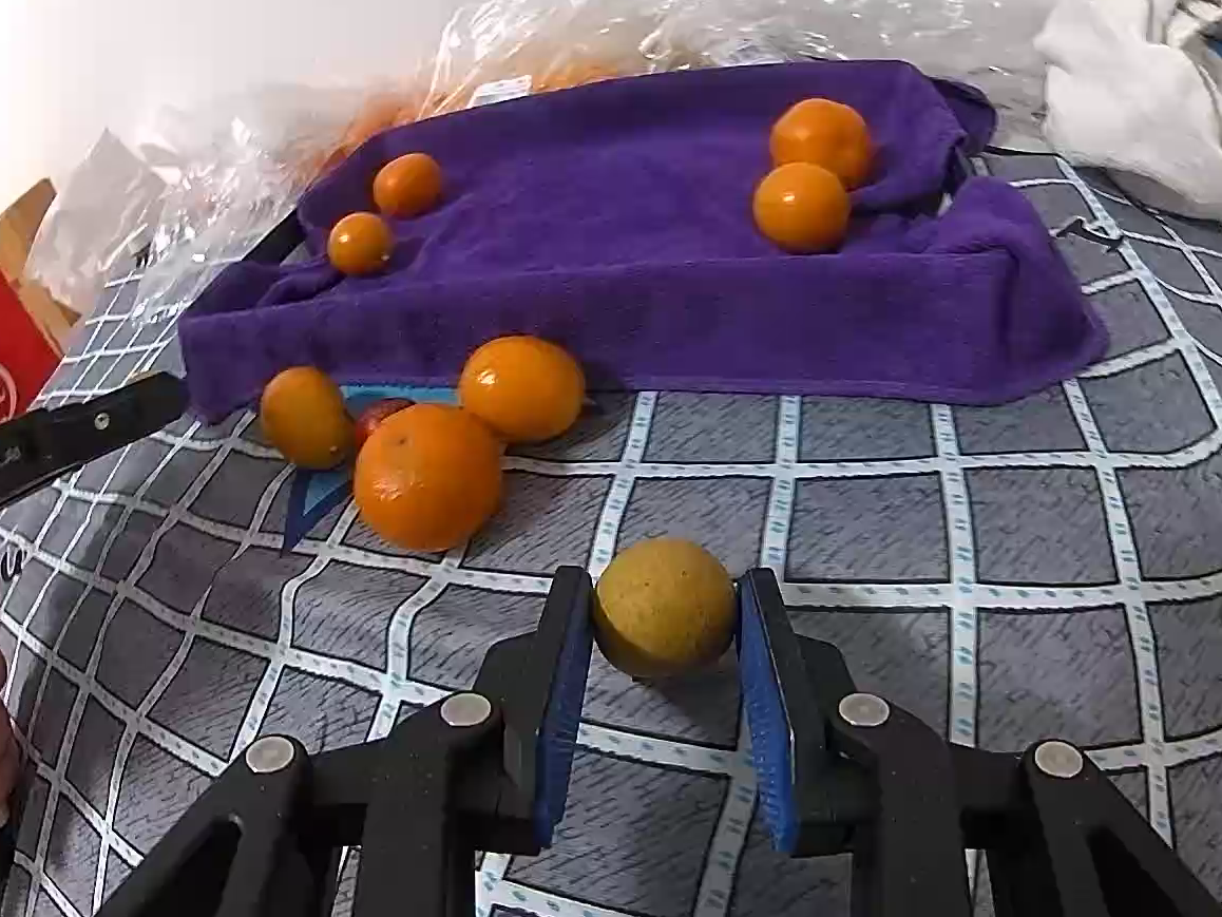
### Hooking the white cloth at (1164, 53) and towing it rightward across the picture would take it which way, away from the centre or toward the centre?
away from the centre

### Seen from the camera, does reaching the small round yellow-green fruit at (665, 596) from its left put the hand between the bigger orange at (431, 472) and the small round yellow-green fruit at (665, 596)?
yes

